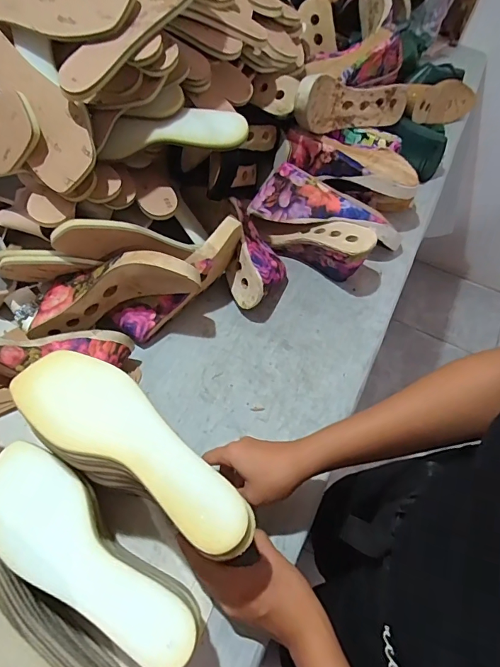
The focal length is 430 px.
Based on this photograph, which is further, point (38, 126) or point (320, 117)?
point (320, 117)

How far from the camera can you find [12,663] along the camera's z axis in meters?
0.286

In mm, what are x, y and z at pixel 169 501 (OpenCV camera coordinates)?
(-65, 133, 347)

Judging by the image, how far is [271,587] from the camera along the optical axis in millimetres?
402

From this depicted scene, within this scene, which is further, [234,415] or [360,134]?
[360,134]

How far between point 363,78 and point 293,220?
31.0cm

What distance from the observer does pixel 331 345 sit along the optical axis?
0.618 metres

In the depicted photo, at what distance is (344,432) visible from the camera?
1.364 feet

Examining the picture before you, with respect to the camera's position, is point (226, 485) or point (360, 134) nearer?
point (226, 485)

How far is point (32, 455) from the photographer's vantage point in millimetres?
411

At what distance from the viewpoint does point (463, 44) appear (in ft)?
3.514

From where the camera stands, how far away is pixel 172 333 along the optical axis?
2.013 feet

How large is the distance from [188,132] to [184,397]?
1.113 feet

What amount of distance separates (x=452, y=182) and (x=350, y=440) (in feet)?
3.967

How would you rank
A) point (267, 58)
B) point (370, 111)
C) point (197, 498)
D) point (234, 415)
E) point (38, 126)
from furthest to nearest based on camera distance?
point (370, 111) → point (267, 58) → point (234, 415) → point (38, 126) → point (197, 498)

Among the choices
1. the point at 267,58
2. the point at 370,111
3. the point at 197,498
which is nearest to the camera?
the point at 197,498

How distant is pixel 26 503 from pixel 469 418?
0.399 m

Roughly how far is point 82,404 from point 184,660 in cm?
21.3

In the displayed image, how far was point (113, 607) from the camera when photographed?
1.163 ft

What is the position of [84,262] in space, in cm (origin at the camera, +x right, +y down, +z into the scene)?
(-22.0, -9.4, 54.9)

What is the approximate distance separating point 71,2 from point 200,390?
484 millimetres

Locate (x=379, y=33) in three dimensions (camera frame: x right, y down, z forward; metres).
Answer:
(0.212, -0.490, 0.673)

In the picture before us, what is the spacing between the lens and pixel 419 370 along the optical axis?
1518mm
